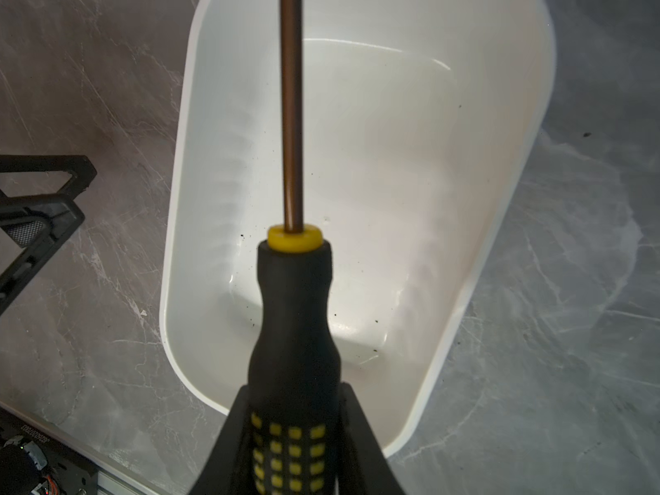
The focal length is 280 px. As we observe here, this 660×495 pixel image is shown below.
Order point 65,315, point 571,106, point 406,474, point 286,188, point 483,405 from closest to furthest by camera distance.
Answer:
point 286,188 < point 571,106 < point 483,405 < point 406,474 < point 65,315

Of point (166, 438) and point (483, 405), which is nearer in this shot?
point (483, 405)

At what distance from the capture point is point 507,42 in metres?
0.125

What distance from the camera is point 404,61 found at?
0.178 meters

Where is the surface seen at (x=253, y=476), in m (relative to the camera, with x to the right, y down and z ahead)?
(-0.021, 0.056, 0.072)

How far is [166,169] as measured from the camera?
225 millimetres

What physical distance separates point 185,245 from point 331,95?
13.5 cm

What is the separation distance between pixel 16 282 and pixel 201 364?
11.1cm

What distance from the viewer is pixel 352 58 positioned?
0.599 ft

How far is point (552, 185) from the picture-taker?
178 mm

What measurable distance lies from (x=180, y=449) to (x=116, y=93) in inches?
13.04

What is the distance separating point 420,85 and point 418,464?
0.262m

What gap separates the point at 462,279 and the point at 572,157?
0.355ft

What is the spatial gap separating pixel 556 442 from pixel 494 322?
90 mm

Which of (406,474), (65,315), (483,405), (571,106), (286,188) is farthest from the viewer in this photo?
(65,315)

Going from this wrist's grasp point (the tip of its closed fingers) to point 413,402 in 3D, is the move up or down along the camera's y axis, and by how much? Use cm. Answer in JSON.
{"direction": "down", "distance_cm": 2.6}

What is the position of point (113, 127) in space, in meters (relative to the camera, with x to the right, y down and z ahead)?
(-0.192, -0.099, 0.228)

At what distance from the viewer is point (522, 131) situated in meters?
0.118

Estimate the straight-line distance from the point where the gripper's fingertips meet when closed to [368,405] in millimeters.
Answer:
114

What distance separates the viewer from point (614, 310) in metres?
0.185

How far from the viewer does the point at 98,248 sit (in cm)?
25.5

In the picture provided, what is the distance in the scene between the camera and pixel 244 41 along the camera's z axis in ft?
0.548

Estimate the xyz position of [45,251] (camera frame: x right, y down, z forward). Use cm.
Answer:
(-13.8, 0.2, 12.2)

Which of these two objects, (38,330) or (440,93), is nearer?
(440,93)

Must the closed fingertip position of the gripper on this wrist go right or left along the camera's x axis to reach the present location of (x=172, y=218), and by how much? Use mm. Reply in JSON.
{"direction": "left", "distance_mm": 87}

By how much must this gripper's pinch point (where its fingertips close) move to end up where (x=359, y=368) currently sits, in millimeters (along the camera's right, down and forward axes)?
(30, 37, 123)

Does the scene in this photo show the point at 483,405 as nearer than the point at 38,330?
Yes
